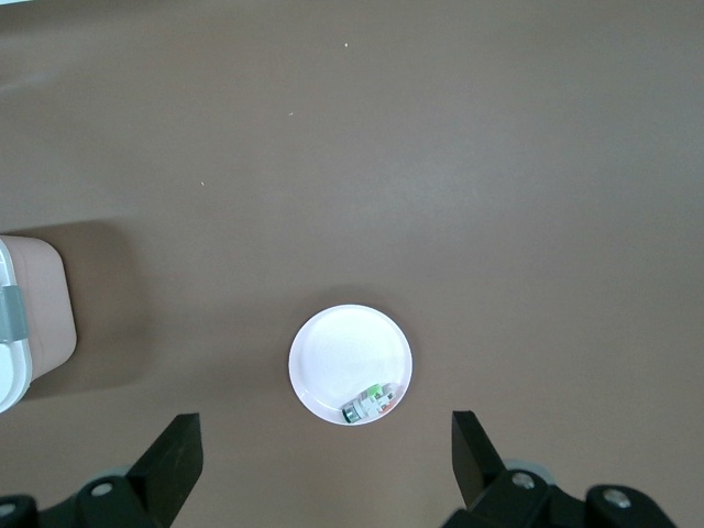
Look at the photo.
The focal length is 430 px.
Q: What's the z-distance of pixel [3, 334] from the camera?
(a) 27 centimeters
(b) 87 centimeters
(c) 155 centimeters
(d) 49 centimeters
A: (d) 49 centimeters
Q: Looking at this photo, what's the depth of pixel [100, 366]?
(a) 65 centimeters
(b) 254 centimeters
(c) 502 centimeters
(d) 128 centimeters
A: (a) 65 centimeters
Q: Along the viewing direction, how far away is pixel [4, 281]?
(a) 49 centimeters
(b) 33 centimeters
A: (a) 49 centimeters
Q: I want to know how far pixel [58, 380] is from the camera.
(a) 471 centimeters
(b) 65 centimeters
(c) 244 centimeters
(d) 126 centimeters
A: (b) 65 centimeters
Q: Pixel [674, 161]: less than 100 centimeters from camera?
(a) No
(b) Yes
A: (b) Yes
